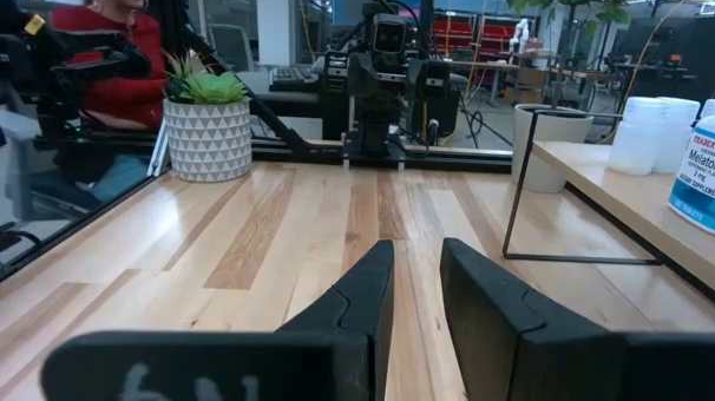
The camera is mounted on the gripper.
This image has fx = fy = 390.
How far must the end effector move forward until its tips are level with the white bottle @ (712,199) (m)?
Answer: 0.12 m.
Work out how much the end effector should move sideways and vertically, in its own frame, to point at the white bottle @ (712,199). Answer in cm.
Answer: 19 cm right; 3 cm down.
